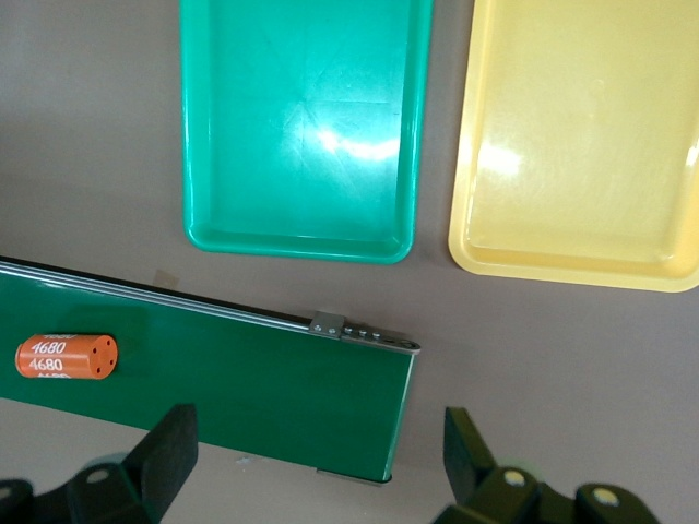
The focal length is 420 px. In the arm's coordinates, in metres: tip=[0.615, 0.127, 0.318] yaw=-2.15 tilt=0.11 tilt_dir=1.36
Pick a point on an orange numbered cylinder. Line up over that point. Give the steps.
Orange numbered cylinder: pixel (47, 355)
Where the gripper would land: (369, 272)
Error right in the picture ≈ -0.326 m
Error up in the picture ≈ -0.072 m
Picture right, in the arm's axes = (cos(yaw), sin(yaw)) = (cos(-2.15), sin(-2.15)) = (-0.547, -0.837)
Picture up, in the arm's axes = (-sin(yaw), cos(yaw)) = (0.837, -0.547)
Move = error right × picture right + error up × picture up = -0.326 × (-0.547, -0.837) + (-0.072) × (0.837, -0.547) = (0.118, 0.312) m
Target = tip + move = (0.615, 0.127) + (0.118, 0.312) = (0.733, 0.439) m
Distance to move = √(0.118² + 0.312²) = 0.334 m
Lined up to begin with (within 0.02 m)? 0.334 ≥ 0.02, so no
